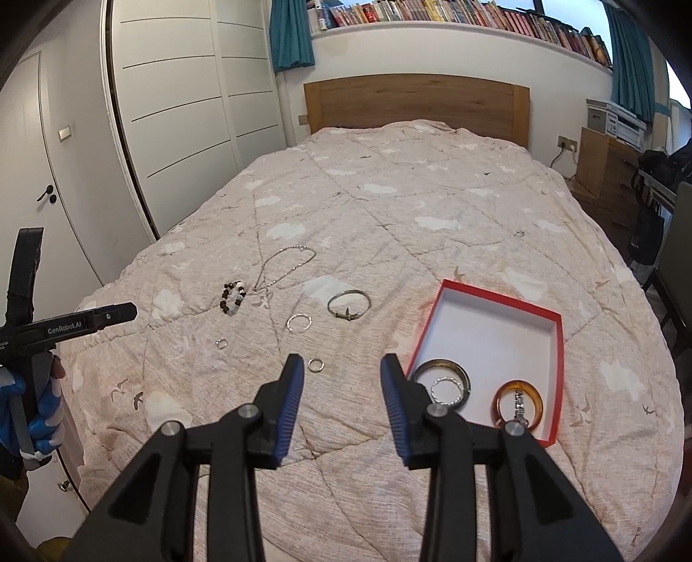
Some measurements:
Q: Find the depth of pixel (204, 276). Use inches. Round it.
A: 20 inches.
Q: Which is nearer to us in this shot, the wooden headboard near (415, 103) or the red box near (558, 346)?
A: The red box is closest.
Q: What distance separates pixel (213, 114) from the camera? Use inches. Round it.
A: Roughly 45 inches from the viewpoint.
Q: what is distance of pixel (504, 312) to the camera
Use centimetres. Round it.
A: That's 36 centimetres.
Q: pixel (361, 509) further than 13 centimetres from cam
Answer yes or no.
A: yes
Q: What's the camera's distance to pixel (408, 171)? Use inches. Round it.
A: That's 36 inches.
